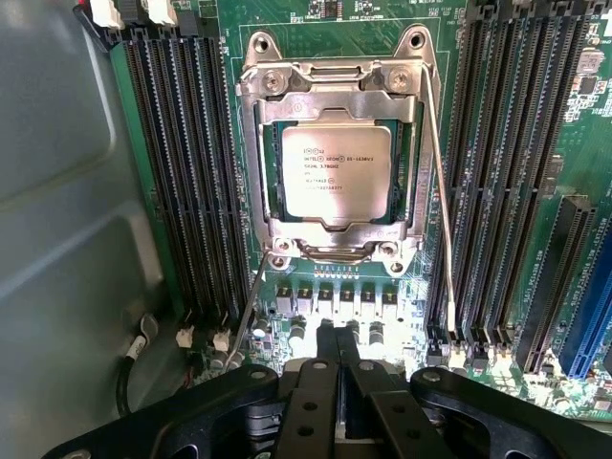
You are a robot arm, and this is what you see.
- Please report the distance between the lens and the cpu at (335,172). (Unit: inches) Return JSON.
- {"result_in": 6.0}
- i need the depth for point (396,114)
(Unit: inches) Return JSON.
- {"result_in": 5.5}
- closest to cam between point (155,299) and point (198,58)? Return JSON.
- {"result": "point (198,58)"}
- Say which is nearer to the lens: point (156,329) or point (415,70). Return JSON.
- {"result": "point (415,70)"}
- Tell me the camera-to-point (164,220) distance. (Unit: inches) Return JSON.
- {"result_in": 7.1}
